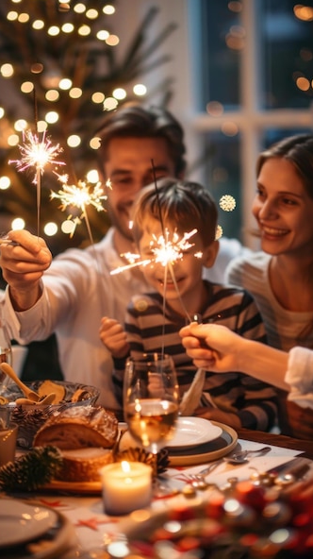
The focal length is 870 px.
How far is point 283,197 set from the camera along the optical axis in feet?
6.72

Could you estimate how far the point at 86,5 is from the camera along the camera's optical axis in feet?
9.74

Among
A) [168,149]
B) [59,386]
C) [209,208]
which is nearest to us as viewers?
[59,386]

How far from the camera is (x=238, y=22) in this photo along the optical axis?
11.3 ft

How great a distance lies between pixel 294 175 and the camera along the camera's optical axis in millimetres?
2043

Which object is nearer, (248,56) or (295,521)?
(295,521)

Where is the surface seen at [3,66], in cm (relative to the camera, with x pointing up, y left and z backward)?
(72, 52, -294)

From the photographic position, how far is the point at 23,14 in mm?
2789

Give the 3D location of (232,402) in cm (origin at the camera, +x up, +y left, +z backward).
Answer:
(-28, -17, -196)

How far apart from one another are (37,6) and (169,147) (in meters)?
0.85

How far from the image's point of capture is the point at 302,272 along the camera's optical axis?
2.15 metres

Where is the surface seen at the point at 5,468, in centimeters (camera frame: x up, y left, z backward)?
(-29, 23, -133)

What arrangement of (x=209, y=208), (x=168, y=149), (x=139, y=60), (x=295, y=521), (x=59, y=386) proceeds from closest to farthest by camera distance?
(x=295, y=521)
(x=59, y=386)
(x=209, y=208)
(x=168, y=149)
(x=139, y=60)

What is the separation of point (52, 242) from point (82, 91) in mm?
566

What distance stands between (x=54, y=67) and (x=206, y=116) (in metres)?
0.72

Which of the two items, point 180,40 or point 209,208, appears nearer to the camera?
point 209,208

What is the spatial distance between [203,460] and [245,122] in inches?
87.8

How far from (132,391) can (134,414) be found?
4cm

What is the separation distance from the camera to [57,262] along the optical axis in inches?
95.0

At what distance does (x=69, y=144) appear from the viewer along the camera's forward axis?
2.62 m

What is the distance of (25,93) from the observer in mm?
3038

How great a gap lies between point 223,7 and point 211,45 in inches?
7.0

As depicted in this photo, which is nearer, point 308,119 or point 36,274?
point 36,274
